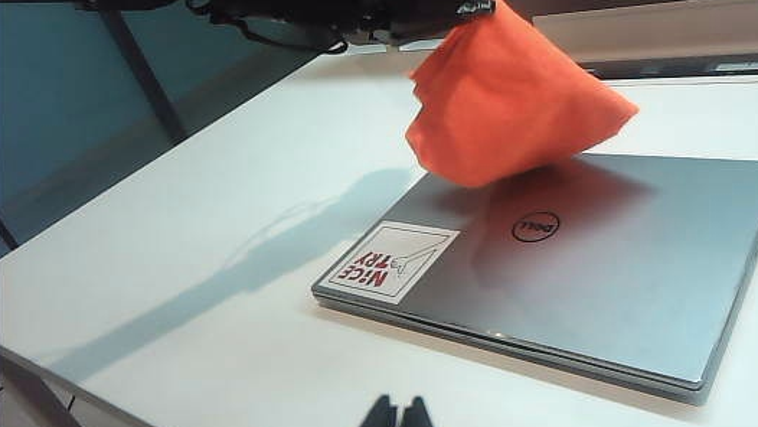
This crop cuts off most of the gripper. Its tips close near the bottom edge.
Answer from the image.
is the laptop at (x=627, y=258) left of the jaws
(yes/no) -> no
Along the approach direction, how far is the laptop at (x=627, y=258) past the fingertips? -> about 303 millimeters
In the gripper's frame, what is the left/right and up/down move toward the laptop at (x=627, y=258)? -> right: 119 millimeters; down: 215 millimeters
